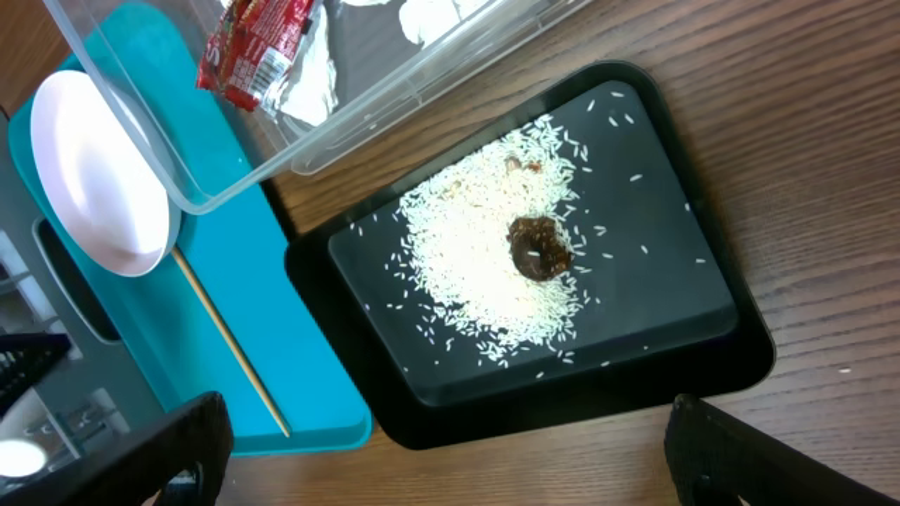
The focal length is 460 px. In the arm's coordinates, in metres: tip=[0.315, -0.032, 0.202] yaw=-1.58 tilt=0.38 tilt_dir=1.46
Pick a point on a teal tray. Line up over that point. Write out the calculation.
Teal tray: pixel (232, 241)
Where the gripper would land: (574, 186)
Gap right in the image ~ -0.290 m
Gap up in the image ~ -0.080 m
Image right, in the arm's axes = (cos(yaw), sin(yaw)) = (cos(-1.58), sin(-1.58)) = (-0.009, -1.000)
Image up, in the arm's axes = (-sin(yaw), cos(yaw)) = (1.000, -0.009)
Move = gap right * image right + gap up * image up = -0.290 * (-0.009, -1.000) + (-0.080) * (1.000, -0.009) = (-0.077, 0.291) m
Goal = tip + move = (0.315, -0.032) + (-0.077, 0.291) = (0.238, 0.259) m
Length of the move = sqrt((-0.077)**2 + 0.291**2) = 0.301 m
Lined up to begin with (within 0.02 m)? 0.301 >= 0.02, so no
